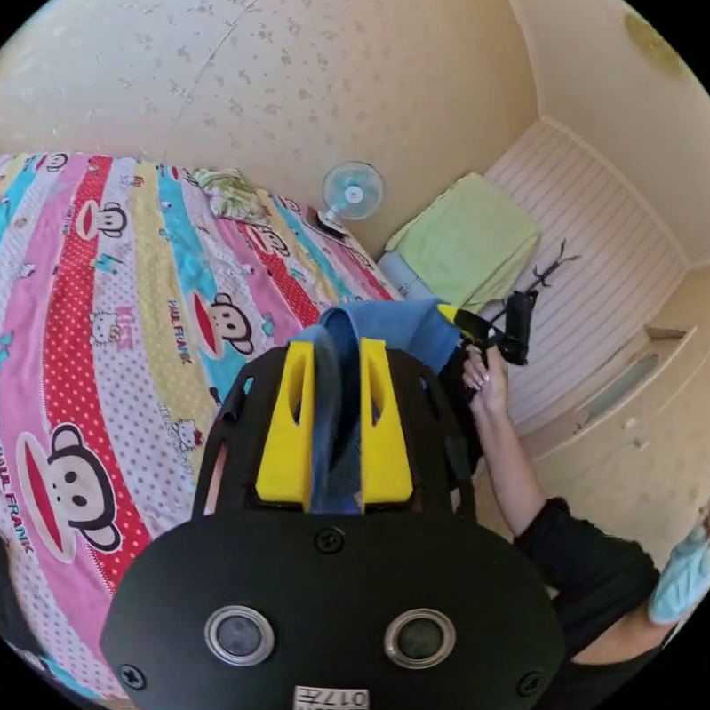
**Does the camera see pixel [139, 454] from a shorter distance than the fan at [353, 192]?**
Yes

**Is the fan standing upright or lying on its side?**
Standing upright

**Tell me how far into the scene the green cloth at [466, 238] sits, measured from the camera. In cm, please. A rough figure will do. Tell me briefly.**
About 185 cm from the camera.

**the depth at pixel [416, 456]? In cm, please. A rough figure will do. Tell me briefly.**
The camera is 7 cm from pixel [416, 456].

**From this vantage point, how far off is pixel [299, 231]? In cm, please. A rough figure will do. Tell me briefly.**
I'd say 113 cm.

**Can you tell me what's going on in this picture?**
A black gripper with yellow jaws holds a blue cloth in a bedroom, beside a bed with a colorful striped monkey-print cover, while a person's arm is visible on the right.

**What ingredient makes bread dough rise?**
Yeast

